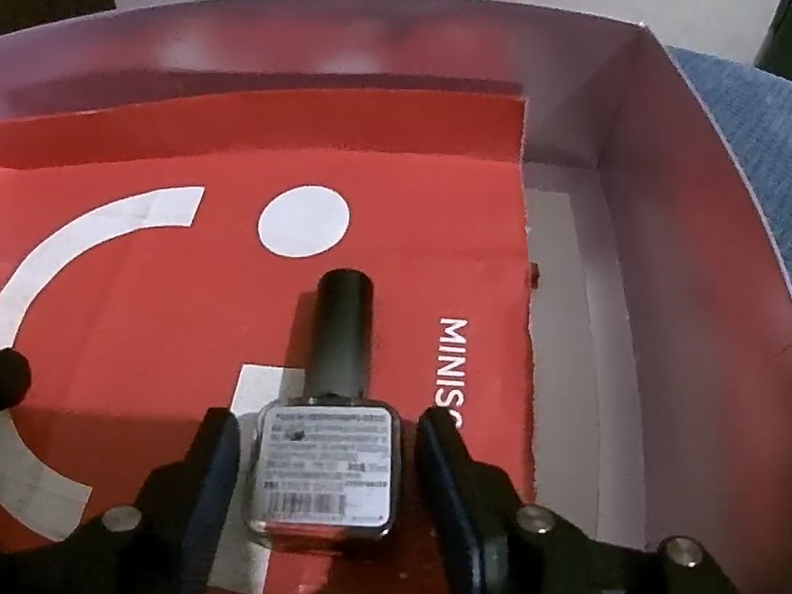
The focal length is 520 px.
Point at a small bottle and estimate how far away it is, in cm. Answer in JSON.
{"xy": [325, 468], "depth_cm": 10.7}
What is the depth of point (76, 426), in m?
0.144
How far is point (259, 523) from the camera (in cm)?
10.2
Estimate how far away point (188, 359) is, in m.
0.156
